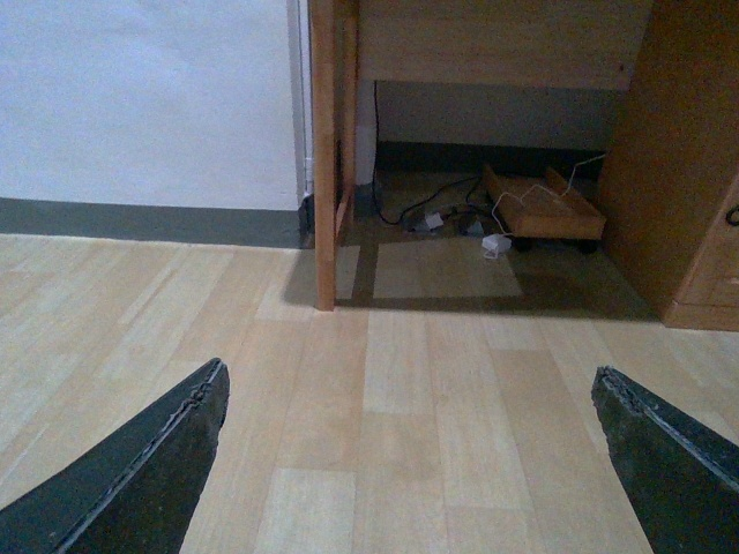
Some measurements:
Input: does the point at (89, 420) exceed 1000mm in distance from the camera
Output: No.
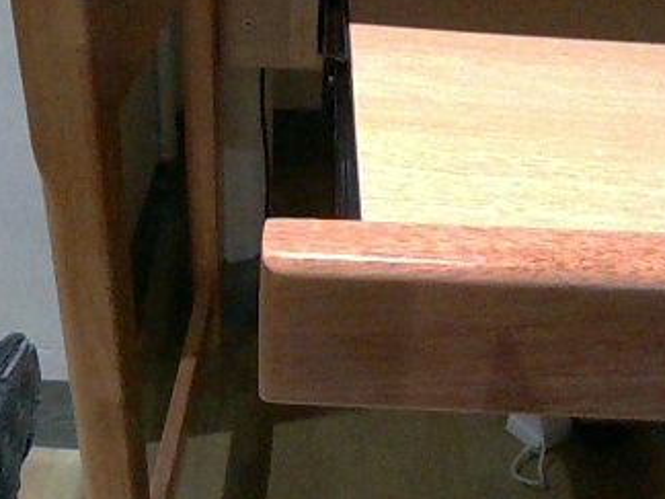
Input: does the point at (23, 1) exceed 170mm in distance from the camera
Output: Yes.
